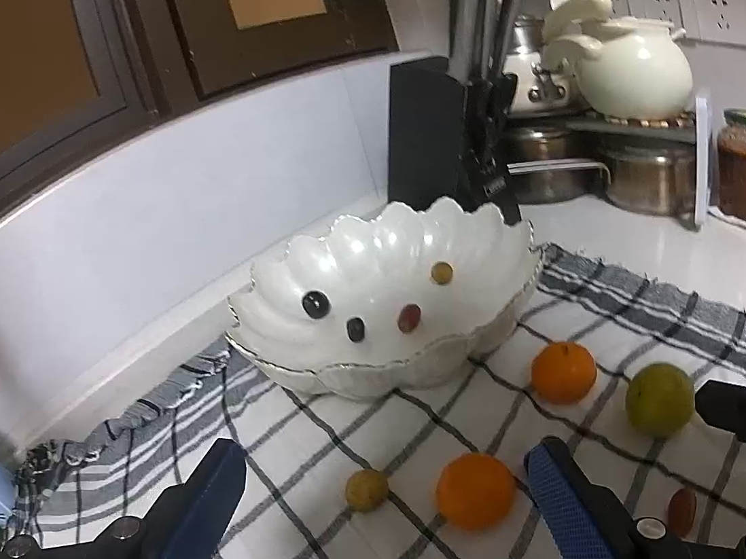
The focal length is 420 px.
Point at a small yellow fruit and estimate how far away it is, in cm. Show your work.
Location: (367, 490)
Edges: (344, 491), (389, 491)
Size in pixels = 389 - 344 = 45 px
True size ≈ 2.8 cm
Distance = focal length × true size / size in pixels = 420 × 2.8 / 45 = 26.1 cm
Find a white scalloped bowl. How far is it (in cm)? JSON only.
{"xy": [480, 305], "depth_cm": 37.5}
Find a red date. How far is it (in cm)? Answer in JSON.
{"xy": [681, 510], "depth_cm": 17.3}
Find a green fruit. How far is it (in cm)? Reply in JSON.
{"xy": [660, 398], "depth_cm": 20.9}
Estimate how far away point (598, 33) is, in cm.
34.4
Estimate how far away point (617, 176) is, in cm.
47.0
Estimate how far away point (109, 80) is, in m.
0.391
